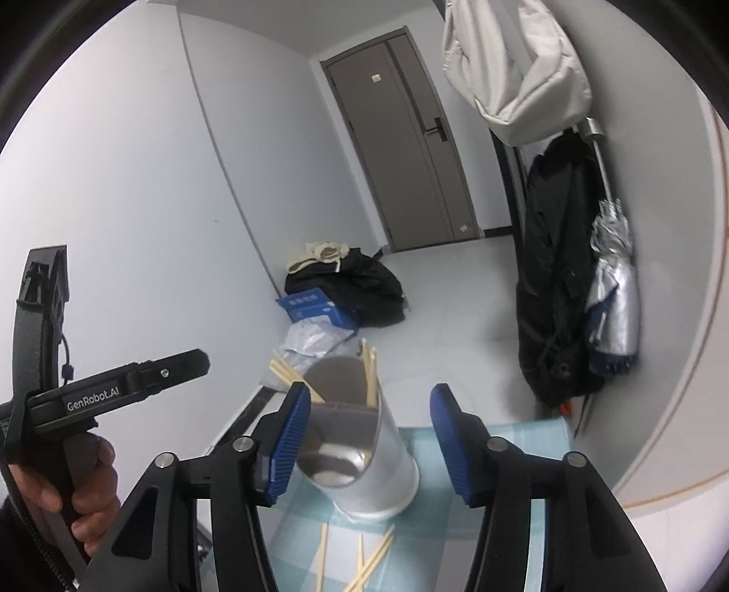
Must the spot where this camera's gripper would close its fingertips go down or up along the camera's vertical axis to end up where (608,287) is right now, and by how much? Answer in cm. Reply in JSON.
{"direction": "up", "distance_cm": 7.1}

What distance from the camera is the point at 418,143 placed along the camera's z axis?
6.660ft

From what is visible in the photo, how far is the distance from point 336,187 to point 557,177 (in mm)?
2020

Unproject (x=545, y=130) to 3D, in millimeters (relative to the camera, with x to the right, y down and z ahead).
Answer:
(216, -230, 243)

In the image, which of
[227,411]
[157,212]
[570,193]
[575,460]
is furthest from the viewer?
[227,411]

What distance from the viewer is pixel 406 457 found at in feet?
0.94

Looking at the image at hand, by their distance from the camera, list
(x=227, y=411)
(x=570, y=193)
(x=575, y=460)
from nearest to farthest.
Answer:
(x=575, y=460), (x=570, y=193), (x=227, y=411)

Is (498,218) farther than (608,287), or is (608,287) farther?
(498,218)

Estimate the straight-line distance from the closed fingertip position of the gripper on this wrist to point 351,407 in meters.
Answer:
0.14

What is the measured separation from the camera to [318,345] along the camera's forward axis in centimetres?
127.7

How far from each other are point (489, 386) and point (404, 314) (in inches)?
29.53

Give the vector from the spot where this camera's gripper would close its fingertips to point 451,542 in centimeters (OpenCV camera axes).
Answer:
(8.5, 20.8, 9.2)

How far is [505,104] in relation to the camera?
0.844ft

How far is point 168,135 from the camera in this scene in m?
0.81

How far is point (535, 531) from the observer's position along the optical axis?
0.624ft

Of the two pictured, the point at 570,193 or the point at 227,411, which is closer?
the point at 570,193

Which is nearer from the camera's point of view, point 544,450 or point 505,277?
point 544,450

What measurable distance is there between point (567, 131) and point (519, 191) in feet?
1.82

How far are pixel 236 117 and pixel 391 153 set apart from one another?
140.7 centimetres

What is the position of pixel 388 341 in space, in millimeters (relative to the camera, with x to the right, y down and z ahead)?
(82, 131, 1405)

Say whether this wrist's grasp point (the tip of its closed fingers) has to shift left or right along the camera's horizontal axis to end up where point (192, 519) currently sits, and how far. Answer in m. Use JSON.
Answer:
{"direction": "left", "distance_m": 0.058}

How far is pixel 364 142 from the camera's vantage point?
2.18m

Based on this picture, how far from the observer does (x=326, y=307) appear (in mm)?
1381

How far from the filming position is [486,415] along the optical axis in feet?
2.72

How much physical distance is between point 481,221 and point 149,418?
2.60 metres

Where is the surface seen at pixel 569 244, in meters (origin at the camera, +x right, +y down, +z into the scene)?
(0.262, -0.094, 0.297)

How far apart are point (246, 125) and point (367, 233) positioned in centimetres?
145.9
